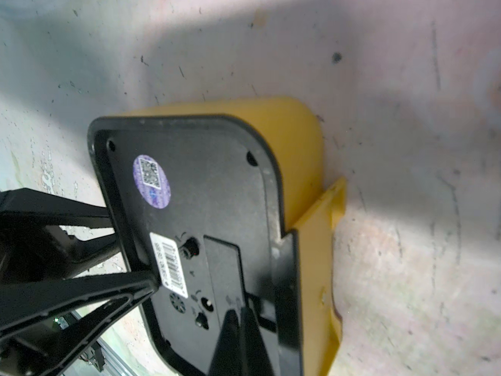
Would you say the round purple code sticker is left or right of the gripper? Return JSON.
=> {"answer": "left"}
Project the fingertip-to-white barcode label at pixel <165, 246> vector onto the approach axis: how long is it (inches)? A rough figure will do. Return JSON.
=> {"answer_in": 1}
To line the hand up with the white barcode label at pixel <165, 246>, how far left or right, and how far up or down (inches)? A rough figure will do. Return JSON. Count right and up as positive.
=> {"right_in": -1, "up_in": 0}
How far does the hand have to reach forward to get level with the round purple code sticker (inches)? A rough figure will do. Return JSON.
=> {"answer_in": 1}
